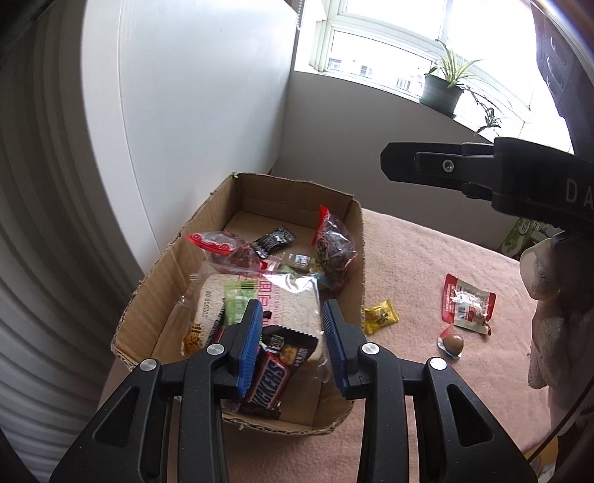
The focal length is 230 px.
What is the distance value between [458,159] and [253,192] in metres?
0.261

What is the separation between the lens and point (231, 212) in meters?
0.298

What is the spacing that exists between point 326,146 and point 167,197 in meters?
0.605

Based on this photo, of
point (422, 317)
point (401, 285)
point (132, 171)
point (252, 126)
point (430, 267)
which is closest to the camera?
point (132, 171)

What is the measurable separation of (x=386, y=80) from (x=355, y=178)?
892 millimetres

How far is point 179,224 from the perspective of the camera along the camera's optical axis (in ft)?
0.865

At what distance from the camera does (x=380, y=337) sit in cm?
21.1

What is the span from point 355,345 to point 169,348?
0.171 m

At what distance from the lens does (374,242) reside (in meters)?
0.313

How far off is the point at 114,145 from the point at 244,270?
0.495 ft

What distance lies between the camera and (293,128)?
2.223 feet

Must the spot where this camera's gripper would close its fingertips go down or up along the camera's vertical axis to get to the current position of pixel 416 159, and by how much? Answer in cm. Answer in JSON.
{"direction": "up", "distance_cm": 7.5}

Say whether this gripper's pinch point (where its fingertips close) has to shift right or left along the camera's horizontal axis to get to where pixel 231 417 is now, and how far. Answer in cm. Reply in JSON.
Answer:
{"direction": "left", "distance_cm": 3.4}

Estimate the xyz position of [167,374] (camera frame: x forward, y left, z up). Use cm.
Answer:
(6.5, 4.6, -4.7)

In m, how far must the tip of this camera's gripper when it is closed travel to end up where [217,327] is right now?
0.055

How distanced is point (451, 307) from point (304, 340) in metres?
0.231

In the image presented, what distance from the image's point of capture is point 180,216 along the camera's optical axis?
0.261 meters

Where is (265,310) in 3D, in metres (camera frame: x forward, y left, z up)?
(0.166, 0.021, -0.048)

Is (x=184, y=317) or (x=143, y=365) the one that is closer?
(x=143, y=365)

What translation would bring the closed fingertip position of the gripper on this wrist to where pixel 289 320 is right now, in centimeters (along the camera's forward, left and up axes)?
(4.5, 0.3, -2.3)

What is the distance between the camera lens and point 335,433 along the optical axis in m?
0.140

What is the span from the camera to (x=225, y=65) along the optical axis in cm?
23.6

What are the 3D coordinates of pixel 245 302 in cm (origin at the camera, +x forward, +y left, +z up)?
(14.9, 3.2, -3.7)

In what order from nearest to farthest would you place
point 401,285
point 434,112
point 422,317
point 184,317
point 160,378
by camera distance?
point 160,378 → point 184,317 → point 422,317 → point 401,285 → point 434,112

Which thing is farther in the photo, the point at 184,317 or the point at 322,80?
the point at 322,80

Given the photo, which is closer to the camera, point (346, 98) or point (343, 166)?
point (346, 98)

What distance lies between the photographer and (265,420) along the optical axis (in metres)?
0.136
